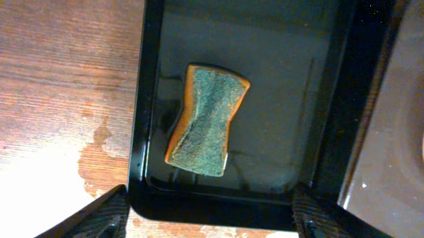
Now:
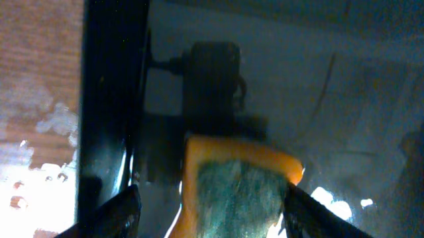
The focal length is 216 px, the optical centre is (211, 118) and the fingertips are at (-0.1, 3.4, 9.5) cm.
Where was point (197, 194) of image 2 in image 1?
[192, 85]
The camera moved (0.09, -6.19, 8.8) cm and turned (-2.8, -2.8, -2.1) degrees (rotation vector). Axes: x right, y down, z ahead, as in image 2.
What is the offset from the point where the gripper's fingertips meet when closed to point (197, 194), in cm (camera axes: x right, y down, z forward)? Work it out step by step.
Same point in image 1: (192, 85)
Lens distortion: small
With the camera's turn undone = (192, 85) rotated by (2.8, 2.8, 2.1) degrees = (204, 74)
Parallax in y = 74 - 194 = -120 px
Pixels from centre = 74 - 118 = -44 px
Depth = (focal length * move down - pixels from centre * move ahead) / parallax = (216 * (-6.19) - (-44) * 8.8) / (-120) = (-1337.04 - (-387.2)) / (-120) = -949.84 / (-120) = 7.9 cm
Right of the camera = (x - centre x) * depth / focal length = (197 - 211) * 7.9 / 216 = -0.5 cm
Down from the camera = (y - centre y) * depth / focal length = (194 - 118) * 7.9 / 216 = 2.8 cm
From the fingertips = (right, down, depth) - fingertips = (-0.5, 2.8, 7.9) - (-0.1, 3.4, 9.5) = (-0.4, -0.6, -1.6) cm
Between the fingers? maybe
